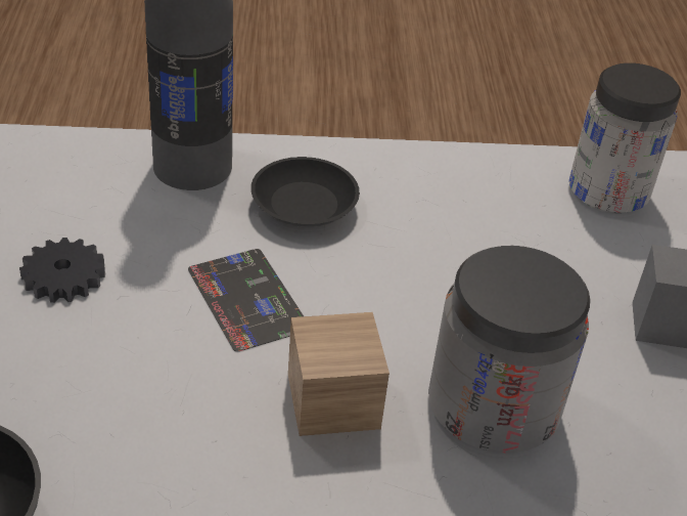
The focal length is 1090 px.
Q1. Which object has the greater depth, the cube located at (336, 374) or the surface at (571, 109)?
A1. The surface at (571, 109).

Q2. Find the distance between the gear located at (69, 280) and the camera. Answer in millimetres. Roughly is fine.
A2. 710 mm.

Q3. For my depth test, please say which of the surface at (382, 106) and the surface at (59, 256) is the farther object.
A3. The surface at (382, 106).

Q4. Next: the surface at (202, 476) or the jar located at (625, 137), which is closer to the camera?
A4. The surface at (202, 476).

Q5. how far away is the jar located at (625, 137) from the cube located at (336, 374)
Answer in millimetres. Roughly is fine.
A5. 295 mm.

